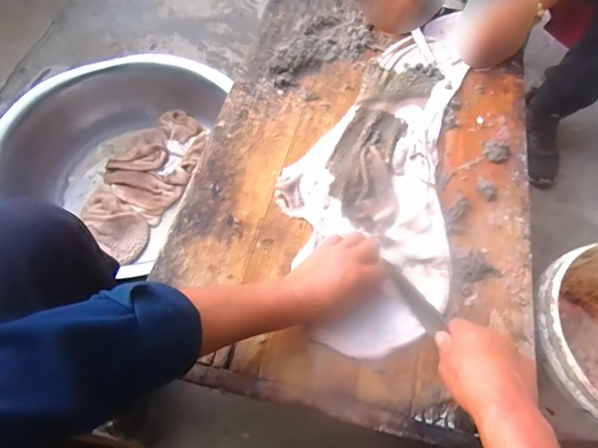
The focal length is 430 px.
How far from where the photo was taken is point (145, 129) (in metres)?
1.059

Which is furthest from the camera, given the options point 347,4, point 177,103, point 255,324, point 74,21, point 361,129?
point 74,21

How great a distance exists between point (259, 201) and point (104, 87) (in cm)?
61.7

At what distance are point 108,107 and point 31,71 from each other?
13.30 inches

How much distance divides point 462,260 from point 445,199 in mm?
102

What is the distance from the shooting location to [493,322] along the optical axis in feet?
1.828

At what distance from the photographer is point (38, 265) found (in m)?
0.401

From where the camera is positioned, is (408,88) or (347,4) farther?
(347,4)

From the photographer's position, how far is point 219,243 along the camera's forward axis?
1.925ft

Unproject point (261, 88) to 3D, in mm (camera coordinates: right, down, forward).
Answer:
(-65, -232, 728)

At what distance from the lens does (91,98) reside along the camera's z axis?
99.0 cm

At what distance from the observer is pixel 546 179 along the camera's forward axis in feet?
3.476

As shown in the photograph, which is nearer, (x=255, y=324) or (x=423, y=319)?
(x=255, y=324)

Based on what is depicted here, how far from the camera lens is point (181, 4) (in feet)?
4.460

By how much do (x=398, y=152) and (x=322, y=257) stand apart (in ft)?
0.770

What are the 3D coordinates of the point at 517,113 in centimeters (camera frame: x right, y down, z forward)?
(37.7, -19.1, 73.4)

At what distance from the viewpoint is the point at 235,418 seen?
2.627ft

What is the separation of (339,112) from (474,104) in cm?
23.5

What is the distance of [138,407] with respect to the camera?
0.712m

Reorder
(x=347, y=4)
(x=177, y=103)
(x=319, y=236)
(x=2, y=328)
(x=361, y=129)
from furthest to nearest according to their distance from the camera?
(x=177, y=103) → (x=347, y=4) → (x=361, y=129) → (x=319, y=236) → (x=2, y=328)

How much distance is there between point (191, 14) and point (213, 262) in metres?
1.085

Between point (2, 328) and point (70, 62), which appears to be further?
point (70, 62)

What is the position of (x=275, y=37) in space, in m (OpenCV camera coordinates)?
(-0.044, -0.347, 0.786)
